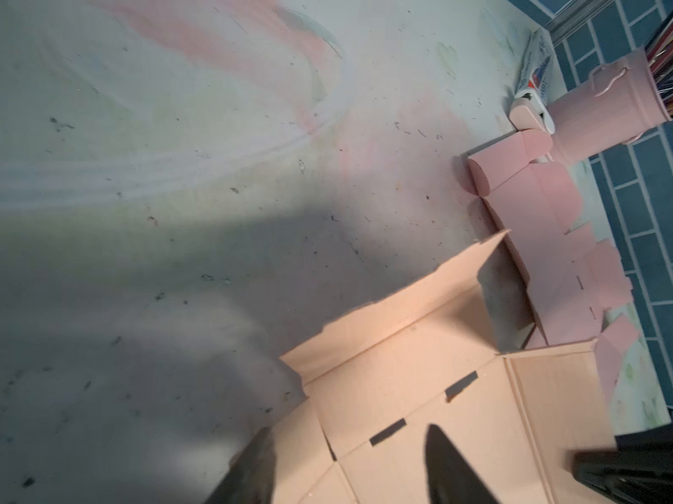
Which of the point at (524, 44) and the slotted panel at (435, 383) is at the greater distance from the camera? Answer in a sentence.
The point at (524, 44) is the farther one.
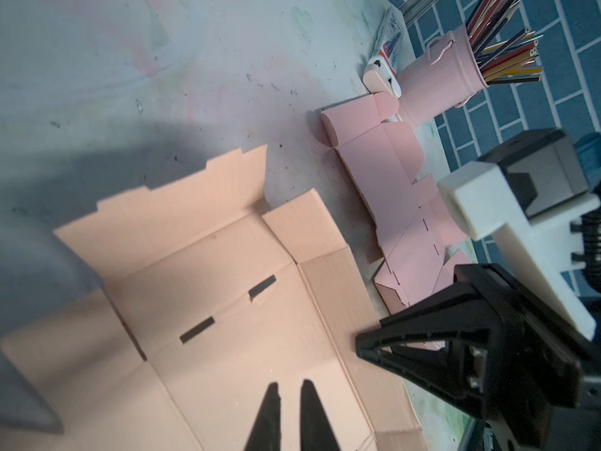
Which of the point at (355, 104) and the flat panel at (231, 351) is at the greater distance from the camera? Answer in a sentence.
The point at (355, 104) is the farther one.
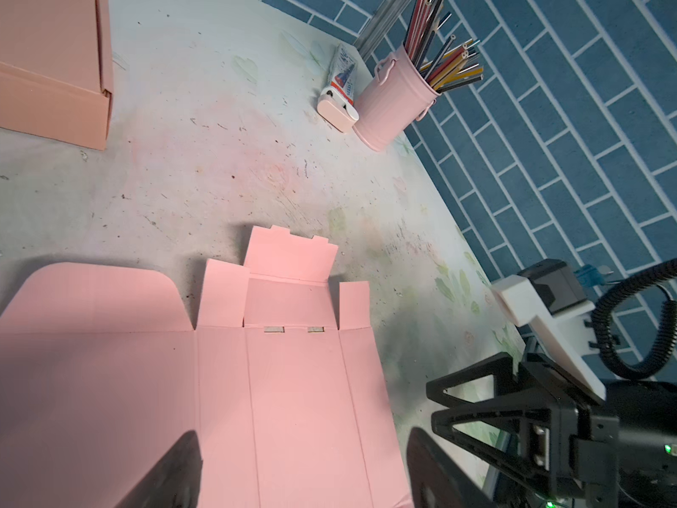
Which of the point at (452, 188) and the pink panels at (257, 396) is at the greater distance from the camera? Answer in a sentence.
The point at (452, 188) is the farther one.
